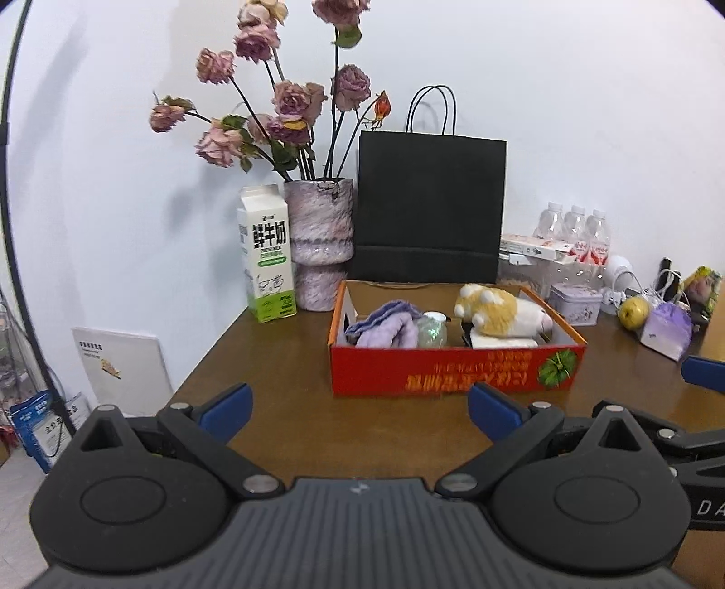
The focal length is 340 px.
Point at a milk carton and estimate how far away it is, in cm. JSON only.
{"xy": [268, 263], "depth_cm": 55.6}
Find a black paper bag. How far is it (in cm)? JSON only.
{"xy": [431, 213], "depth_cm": 55.3}
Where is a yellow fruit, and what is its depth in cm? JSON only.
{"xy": [633, 312], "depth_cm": 51.7}
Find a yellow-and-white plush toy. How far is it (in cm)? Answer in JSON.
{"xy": [503, 311], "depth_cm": 39.3}
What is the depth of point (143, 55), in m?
0.539
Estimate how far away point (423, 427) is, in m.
0.347
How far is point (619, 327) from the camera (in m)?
0.562
